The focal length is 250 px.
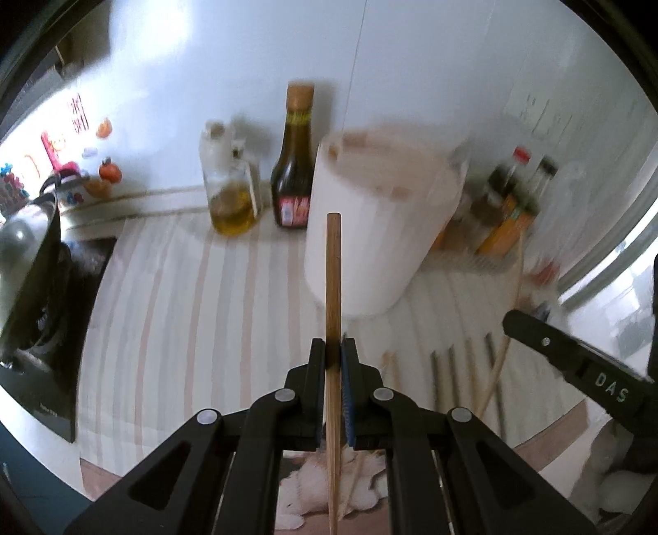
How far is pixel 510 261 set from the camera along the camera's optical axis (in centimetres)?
39.3

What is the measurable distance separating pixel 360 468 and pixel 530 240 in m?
0.450

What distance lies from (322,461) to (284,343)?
6.17 inches

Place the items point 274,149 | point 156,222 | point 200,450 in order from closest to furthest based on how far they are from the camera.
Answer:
point 200,450 → point 274,149 → point 156,222

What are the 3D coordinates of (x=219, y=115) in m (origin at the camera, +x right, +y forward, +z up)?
(-0.158, 0.276, 0.236)

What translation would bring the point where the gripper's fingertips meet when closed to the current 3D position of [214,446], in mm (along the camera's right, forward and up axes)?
(-33, -75, -13)

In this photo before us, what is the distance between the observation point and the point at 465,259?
40.0 centimetres

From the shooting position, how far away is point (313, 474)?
0.741ft

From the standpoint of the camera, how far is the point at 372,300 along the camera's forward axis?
0.305 meters

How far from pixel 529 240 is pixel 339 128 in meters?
0.376

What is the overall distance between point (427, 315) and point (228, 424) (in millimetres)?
338

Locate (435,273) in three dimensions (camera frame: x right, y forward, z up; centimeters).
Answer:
(17.7, 39.4, 1.1)

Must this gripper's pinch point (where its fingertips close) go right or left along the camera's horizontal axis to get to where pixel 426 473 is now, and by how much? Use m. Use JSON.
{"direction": "right", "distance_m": 0.024}

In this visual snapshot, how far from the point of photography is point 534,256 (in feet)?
1.166

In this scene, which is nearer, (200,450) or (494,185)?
(200,450)

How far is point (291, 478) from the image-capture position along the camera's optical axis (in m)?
0.220

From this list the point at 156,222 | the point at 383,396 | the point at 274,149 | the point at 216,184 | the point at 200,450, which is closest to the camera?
the point at 200,450

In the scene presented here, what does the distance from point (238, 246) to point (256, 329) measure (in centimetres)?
14.2

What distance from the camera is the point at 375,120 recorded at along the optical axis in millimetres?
308

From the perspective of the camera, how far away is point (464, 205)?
1.107 feet

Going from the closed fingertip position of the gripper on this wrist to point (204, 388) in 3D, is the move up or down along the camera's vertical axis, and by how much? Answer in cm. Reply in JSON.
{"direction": "down", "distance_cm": 10.0}

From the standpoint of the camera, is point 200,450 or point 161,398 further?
point 161,398

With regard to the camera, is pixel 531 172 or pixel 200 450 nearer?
pixel 200 450

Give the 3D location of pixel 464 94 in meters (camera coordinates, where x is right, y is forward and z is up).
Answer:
(0.198, 0.253, 0.273)

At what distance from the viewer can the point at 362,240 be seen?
21.8cm

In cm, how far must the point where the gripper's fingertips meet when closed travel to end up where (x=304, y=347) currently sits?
19.0

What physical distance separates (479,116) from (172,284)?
0.547 metres
